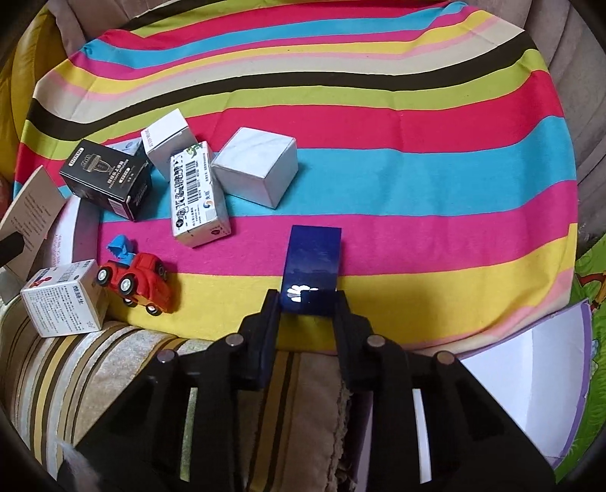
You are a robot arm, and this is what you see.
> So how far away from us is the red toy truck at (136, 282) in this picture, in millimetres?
106 millimetres
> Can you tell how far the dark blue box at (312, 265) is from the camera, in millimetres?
119 millimetres
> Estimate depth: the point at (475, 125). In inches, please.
6.8 inches
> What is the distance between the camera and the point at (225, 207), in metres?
0.155 metres
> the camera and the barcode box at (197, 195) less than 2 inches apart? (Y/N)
N
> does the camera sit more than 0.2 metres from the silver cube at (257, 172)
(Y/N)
N
